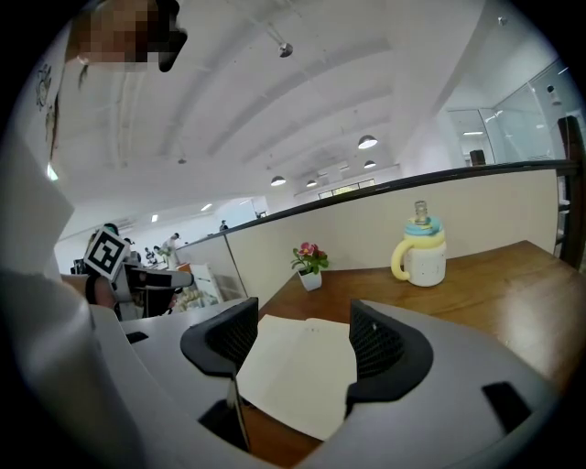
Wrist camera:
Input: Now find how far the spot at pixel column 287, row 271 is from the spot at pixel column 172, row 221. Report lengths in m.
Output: approx. 4.52 meters
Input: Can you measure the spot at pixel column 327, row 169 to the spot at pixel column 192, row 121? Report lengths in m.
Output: approx. 5.07 meters
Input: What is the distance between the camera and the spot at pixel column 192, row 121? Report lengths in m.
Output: approx. 2.02 meters
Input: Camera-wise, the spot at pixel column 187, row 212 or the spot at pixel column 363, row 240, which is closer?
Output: the spot at pixel column 363, row 240
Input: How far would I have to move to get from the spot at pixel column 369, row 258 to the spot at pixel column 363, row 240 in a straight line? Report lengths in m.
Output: approx. 0.07 meters
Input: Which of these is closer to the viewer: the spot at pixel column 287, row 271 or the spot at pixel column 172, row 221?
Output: the spot at pixel column 287, row 271
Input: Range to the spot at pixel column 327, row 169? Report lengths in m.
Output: approx. 5.69 meters
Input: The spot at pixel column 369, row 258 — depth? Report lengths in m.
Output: approx. 0.46 meters
